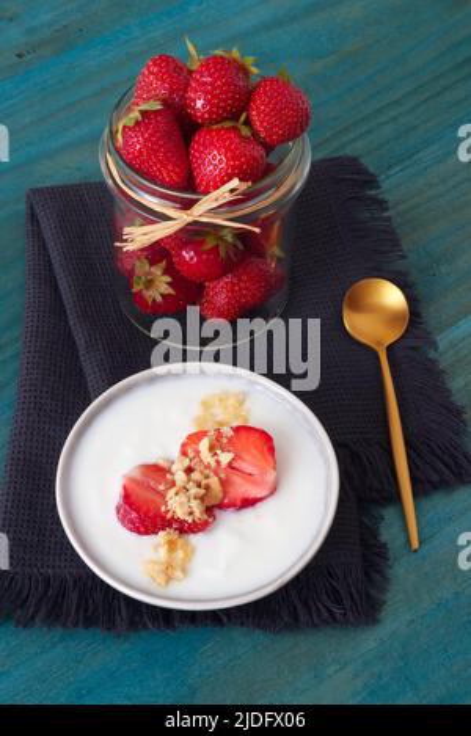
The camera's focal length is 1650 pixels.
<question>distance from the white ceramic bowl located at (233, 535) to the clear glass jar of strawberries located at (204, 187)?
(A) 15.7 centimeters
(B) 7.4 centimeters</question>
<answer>(A) 15.7 centimeters</answer>
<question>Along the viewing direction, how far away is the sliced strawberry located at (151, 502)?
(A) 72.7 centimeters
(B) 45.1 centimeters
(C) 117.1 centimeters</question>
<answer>(A) 72.7 centimeters</answer>
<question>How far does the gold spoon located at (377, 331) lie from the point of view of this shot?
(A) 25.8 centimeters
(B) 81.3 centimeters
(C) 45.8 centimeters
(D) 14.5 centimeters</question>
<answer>(B) 81.3 centimeters</answer>
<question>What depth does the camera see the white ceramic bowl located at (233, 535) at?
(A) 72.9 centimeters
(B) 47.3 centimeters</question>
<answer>(A) 72.9 centimeters</answer>
